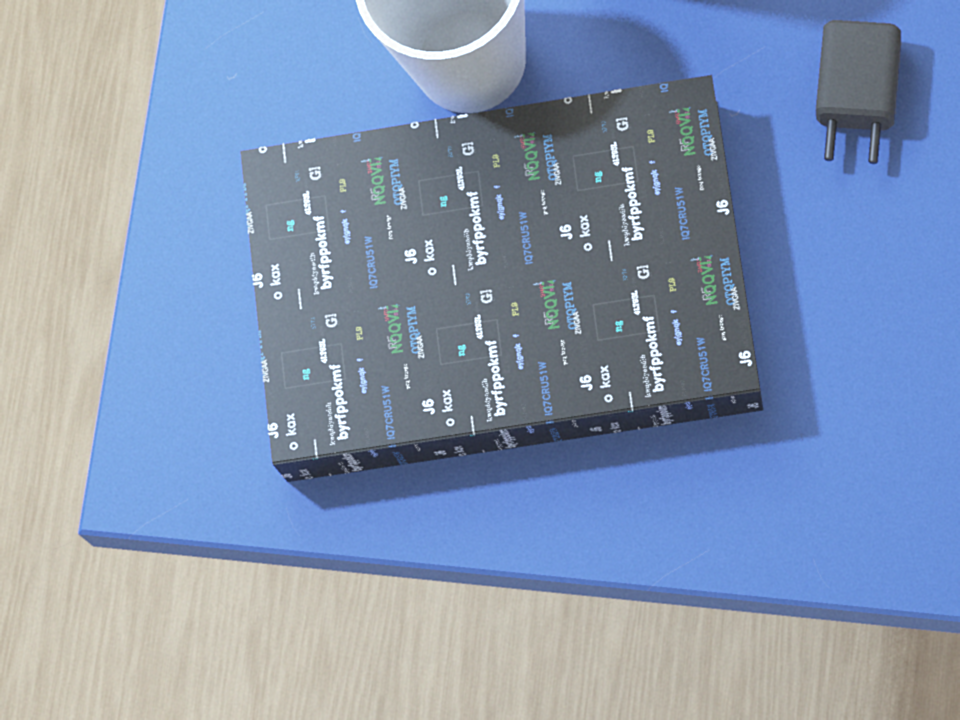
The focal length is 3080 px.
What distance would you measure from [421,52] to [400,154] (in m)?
0.067

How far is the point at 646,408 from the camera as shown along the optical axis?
128.8cm

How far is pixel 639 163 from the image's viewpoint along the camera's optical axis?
1.317 meters

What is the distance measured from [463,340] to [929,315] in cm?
19.9

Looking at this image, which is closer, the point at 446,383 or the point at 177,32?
the point at 446,383

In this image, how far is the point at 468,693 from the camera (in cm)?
211.2

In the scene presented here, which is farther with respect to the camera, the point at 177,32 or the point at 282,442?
the point at 177,32

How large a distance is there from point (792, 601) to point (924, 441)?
3.47 inches

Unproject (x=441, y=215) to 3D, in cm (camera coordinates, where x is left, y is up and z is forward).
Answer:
(1.7, 6.2, 132.3)

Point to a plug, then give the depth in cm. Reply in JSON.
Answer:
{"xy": [858, 80], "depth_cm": 132.5}

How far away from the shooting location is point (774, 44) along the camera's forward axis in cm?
135.8

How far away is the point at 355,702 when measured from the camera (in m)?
2.121

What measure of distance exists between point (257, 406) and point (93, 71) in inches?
38.55

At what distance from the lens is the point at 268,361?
4.316 feet

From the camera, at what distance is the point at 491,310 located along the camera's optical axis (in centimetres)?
130.8

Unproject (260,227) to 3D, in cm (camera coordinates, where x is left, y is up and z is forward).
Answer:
(9.5, 5.7, 133.3)

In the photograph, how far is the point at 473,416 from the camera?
1.296 meters
